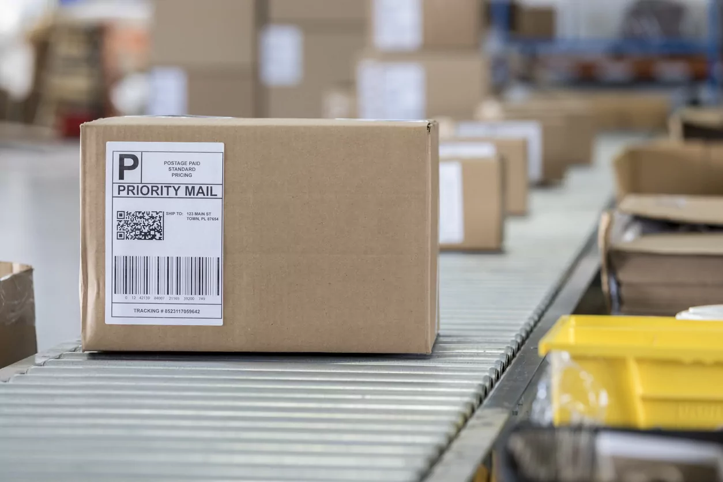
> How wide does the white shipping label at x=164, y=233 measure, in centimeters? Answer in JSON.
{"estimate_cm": 9.9}
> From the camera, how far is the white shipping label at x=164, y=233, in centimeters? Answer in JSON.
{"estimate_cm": 134.8}
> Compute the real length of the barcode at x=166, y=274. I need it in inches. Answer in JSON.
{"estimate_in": 3.5}
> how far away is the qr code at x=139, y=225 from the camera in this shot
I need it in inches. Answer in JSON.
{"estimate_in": 53.1}
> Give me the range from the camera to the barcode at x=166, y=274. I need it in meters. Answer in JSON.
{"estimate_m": 1.350}
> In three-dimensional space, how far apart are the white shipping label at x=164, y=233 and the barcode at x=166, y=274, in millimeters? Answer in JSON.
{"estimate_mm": 35}
